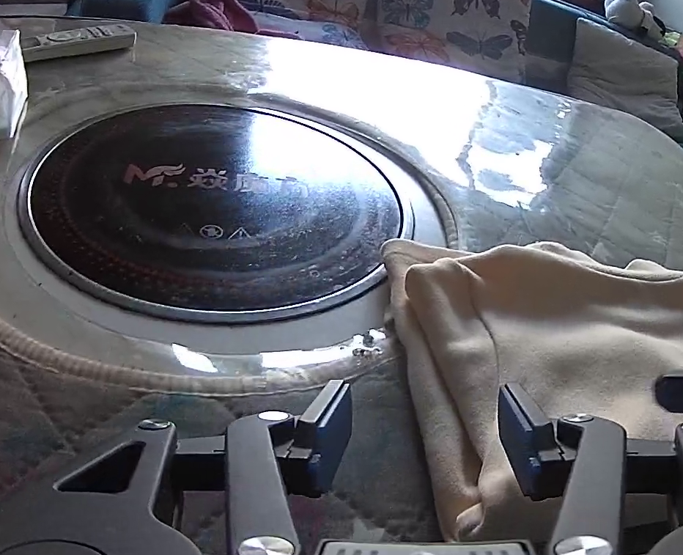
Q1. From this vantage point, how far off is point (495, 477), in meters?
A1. Estimated at 0.16 m.

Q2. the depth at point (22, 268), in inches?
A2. Maybe 9 in.

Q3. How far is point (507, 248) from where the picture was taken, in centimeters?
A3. About 26 cm from the camera.

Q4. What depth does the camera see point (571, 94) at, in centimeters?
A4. Depth: 204 cm.

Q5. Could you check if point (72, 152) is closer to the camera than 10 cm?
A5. No.

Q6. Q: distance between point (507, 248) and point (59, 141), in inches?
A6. They're about 11 in apart.

